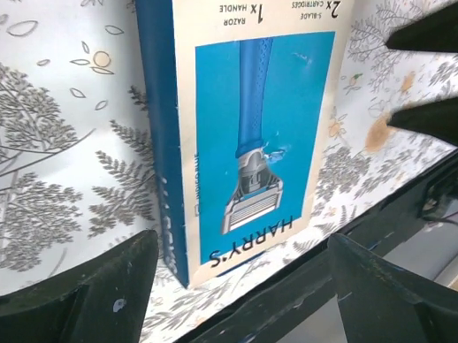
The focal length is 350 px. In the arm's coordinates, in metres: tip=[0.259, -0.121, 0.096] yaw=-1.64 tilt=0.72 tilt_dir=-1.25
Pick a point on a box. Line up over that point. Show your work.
Box: at (243, 57)
Spot straight below the gripper: (183, 188)
Gap right in the image: about 0.038 m
Gap up in the image: about 0.061 m
Image right, in the arm's axes = (cos(yaw), sin(yaw)) = (cos(-1.64), sin(-1.64)) = (-0.069, -0.998)
Image up, in the arm's axes = (-sin(yaw), cos(yaw)) = (0.998, -0.069)
Move = gap right * image right + gap up * image up = 0.038 * (-0.069, -0.998) + 0.061 * (0.998, -0.069) = (0.058, -0.042) m
Goal = tip + move = (0.259, -0.121) + (0.058, -0.042) = (0.317, -0.163) m
Distance to move = sqrt(0.058^2 + (-0.042)^2) = 0.072 m
Lined up before the move (within 0.02 m)? 0.072 >= 0.02, so no
